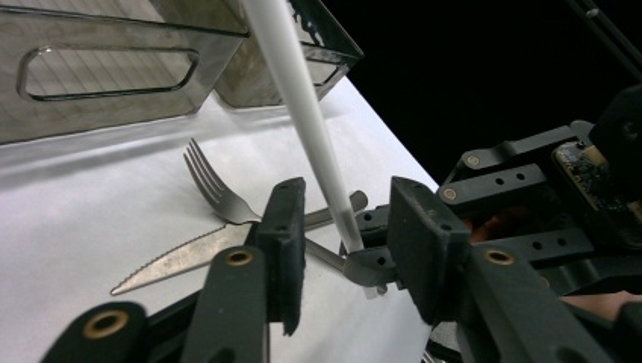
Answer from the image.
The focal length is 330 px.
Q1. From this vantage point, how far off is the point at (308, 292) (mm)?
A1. Around 220 mm.

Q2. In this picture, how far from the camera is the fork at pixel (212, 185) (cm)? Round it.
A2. Around 21 cm.

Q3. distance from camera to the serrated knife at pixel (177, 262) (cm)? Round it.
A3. Around 17 cm.

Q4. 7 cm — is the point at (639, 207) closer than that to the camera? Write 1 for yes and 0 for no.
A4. 0

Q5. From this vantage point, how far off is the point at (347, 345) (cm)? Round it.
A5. Around 22 cm.

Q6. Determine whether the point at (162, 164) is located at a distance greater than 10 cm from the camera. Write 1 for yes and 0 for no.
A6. 1

